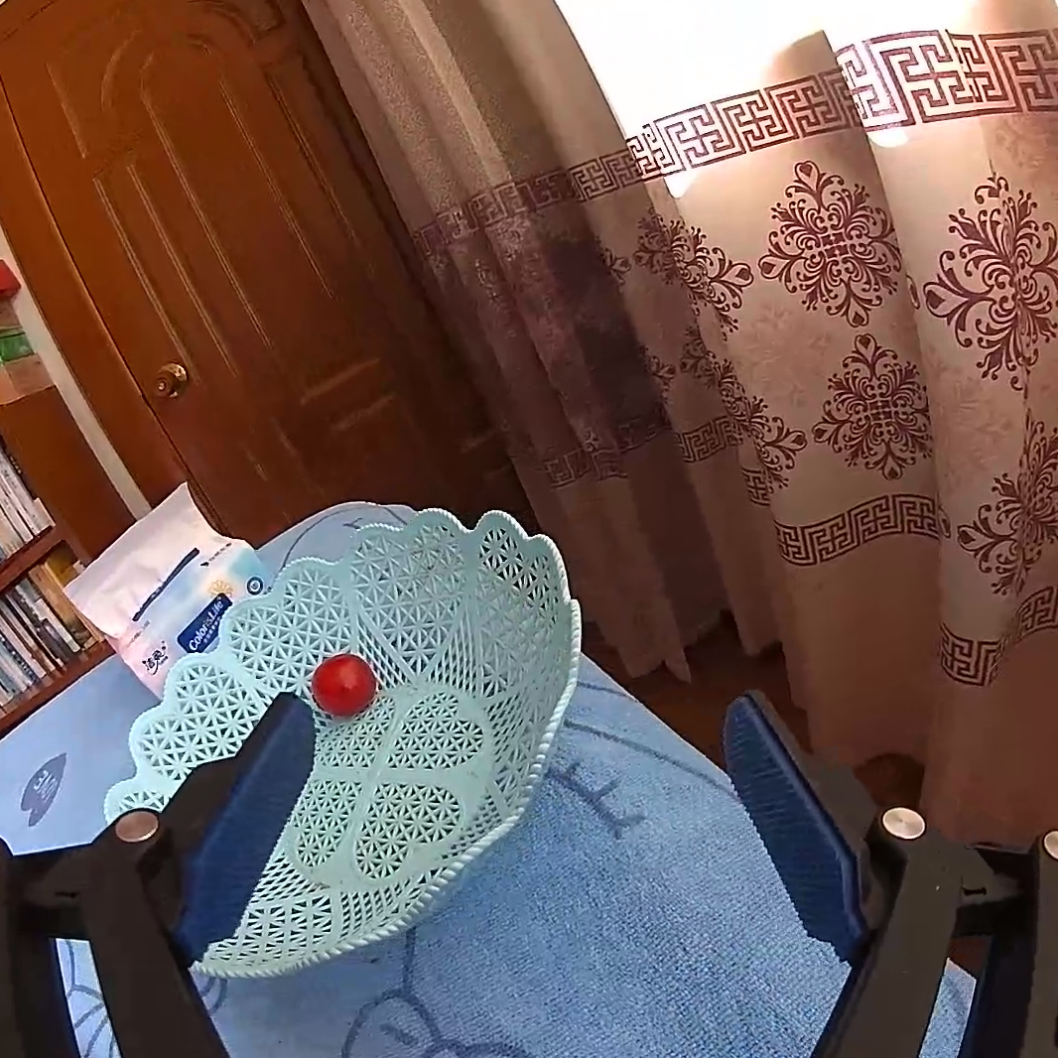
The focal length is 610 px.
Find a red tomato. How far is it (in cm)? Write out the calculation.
Pixel: (341, 684)
Edges: (329, 657), (357, 712)
Size in the image = √((357 - 329)² + (712 - 657)²) = 62 px
Real size ≈ 2.8 cm
Depth = focal length · real size / size in the image = 610 · 2.8 / 62 = 27.5 cm
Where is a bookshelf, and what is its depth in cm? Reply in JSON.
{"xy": [50, 460], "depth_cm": 93.2}
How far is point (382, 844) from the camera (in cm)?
20.4
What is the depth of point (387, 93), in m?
0.668
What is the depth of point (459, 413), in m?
1.252
